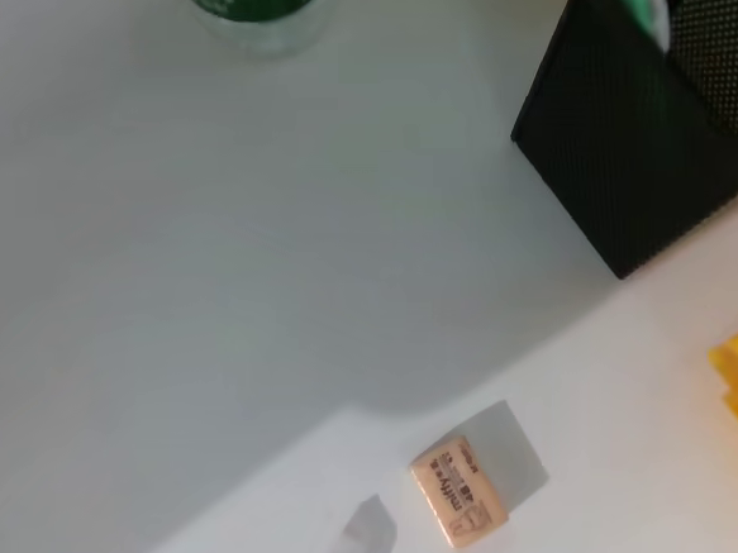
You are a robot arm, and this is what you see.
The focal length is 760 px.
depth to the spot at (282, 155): 29.5 cm
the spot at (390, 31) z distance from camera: 31.0 cm
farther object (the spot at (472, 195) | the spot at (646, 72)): the spot at (472, 195)
